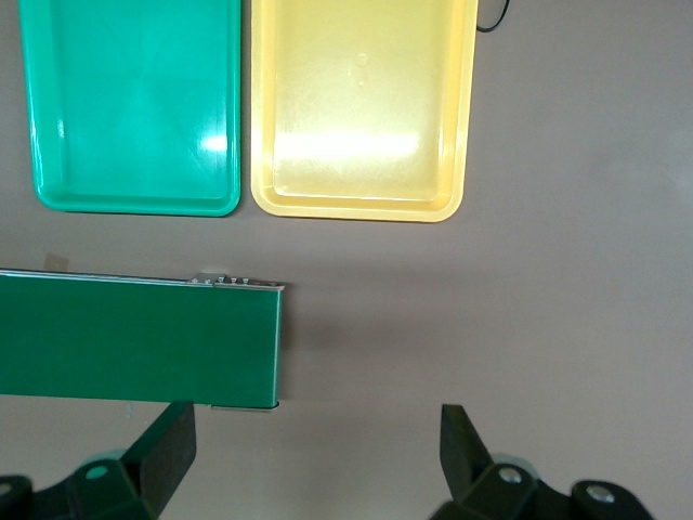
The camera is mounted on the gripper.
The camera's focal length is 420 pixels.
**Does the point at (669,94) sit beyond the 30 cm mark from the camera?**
Yes

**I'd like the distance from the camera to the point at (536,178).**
The point at (536,178) sits about 55.0 cm away.

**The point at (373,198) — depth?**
Its depth is about 54.8 cm.

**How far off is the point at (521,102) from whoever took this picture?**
Looks like 53.5 cm.

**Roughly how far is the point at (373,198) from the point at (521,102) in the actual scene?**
I get 22.6 cm.

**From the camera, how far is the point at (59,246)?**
It's 54.6 cm away.

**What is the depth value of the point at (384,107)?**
Looks like 53.0 cm.

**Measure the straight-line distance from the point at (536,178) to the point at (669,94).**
20.0 cm

